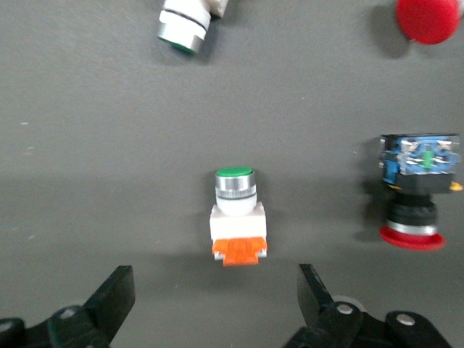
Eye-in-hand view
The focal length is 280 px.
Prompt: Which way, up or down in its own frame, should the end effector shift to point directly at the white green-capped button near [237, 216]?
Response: up

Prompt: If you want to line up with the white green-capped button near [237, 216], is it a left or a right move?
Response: right

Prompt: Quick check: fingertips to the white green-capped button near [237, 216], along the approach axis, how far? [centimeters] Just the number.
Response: 2.3

